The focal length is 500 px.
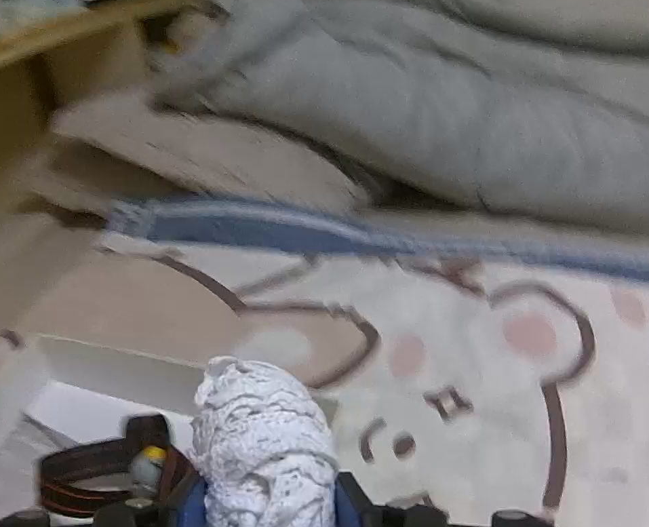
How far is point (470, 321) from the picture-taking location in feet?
1.369

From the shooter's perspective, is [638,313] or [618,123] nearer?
[638,313]

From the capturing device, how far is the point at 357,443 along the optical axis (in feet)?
1.107

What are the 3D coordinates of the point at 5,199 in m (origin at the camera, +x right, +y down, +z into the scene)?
(-0.597, -0.149, 0.824)

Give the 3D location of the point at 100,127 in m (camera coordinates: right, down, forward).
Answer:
(-0.279, -0.185, 0.591)

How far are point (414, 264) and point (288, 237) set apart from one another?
140 mm

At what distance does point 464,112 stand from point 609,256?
240mm

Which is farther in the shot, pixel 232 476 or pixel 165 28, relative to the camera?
pixel 165 28

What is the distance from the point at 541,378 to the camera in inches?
14.09

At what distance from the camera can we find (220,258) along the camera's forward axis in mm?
529

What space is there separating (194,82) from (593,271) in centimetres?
47.2

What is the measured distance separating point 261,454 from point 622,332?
37.1 cm

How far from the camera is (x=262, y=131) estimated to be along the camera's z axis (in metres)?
0.600

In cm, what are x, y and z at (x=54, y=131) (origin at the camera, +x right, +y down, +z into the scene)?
(-35.5, -19.4, 60.3)

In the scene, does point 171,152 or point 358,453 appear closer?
point 358,453

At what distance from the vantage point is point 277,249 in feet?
1.752

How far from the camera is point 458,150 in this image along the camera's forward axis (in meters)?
0.583

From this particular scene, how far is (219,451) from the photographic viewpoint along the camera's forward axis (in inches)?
4.76

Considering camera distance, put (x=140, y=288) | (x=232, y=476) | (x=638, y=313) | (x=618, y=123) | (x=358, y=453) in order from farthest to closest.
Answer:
1. (x=618, y=123)
2. (x=140, y=288)
3. (x=638, y=313)
4. (x=358, y=453)
5. (x=232, y=476)

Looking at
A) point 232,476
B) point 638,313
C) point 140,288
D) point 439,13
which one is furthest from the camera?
point 439,13

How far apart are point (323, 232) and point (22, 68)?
2.595ft

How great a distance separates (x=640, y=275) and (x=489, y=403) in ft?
0.748

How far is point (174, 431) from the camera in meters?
0.350
